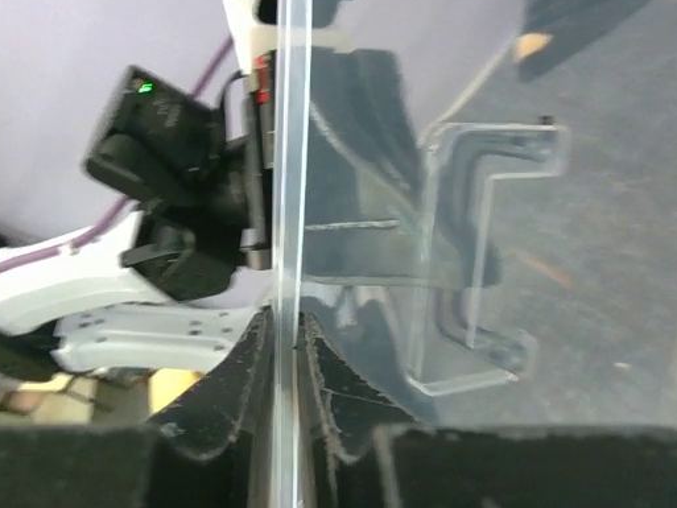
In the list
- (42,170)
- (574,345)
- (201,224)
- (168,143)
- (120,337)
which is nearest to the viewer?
(168,143)

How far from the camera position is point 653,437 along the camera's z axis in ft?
0.116

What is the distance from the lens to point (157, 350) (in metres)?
0.490

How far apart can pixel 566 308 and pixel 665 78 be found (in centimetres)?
19.9

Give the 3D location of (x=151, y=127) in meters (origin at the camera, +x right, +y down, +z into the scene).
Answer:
(-0.098, -0.066, 0.289)

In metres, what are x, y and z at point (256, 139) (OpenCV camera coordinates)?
(-0.039, -0.054, 0.267)

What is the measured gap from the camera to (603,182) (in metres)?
0.484

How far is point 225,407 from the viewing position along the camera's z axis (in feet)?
0.272

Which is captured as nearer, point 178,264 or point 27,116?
point 178,264

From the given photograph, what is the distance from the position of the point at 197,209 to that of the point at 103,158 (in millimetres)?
66

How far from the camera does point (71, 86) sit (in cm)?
65.8

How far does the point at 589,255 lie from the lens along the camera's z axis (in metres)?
0.469

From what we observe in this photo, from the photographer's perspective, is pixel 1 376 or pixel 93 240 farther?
pixel 1 376

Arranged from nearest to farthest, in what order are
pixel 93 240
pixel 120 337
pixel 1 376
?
pixel 93 240, pixel 120 337, pixel 1 376

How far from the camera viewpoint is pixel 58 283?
16.25 inches

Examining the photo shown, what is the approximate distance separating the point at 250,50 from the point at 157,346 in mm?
314

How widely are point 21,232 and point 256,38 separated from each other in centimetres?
64.7

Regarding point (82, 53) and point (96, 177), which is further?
point (82, 53)

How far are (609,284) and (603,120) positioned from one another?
5.96 inches

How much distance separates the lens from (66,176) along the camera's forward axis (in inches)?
28.41

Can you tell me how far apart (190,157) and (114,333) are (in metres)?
0.254

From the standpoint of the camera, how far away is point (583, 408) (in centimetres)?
42.4

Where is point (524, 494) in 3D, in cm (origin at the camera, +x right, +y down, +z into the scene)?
(1.0, 1.3, 3.2)
